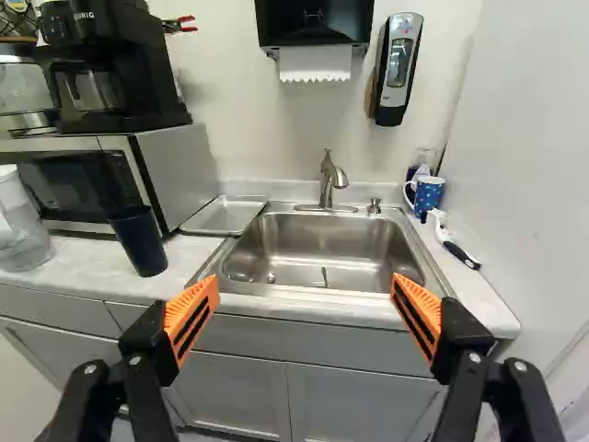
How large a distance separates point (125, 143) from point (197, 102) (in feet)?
1.363

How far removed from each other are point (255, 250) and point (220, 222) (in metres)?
0.154

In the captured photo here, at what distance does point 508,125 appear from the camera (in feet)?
1.522

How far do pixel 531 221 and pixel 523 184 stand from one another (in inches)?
3.03

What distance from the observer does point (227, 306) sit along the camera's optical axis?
0.473m

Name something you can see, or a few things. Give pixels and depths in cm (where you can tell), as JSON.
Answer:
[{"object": "blue patterned mug", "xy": [428, 197], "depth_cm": 71.5}, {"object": "pale counter", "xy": [81, 275], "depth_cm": 54.4}, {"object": "stainless sink", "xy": [323, 288]}, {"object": "shallow metal tray", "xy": [225, 216], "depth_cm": 79.8}, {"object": "silver microwave", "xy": [176, 176], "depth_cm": 66.4}]

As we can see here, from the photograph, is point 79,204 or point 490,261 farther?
point 79,204

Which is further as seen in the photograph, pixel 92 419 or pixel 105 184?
pixel 105 184

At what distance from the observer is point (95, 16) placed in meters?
0.436

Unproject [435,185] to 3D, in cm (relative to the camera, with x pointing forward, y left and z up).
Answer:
(69.5, -42.6, 14.4)

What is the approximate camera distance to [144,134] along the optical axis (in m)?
0.539

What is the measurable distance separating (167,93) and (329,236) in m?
0.679

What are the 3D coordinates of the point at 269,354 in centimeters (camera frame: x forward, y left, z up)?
(52.2, 7.9, -29.5)

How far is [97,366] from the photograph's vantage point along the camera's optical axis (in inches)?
3.97

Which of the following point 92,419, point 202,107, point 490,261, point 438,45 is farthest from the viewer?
point 202,107

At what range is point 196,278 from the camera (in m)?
0.530

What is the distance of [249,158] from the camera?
900 mm

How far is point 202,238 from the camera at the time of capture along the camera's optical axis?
0.674 metres
